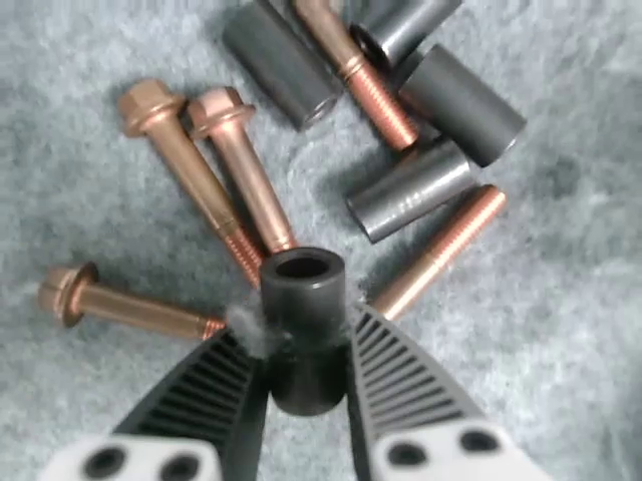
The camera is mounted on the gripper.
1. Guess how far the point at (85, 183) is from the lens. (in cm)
The camera is 14.4 centimetres from the point at (85, 183).
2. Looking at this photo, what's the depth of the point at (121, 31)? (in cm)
14.0 centimetres.
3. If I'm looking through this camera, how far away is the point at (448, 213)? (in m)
Roughly 0.140 metres.
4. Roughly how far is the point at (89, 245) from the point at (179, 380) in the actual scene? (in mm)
72 millimetres or so.
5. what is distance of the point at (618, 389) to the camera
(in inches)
I'd estimate 5.5 inches.
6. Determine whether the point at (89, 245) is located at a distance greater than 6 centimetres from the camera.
yes
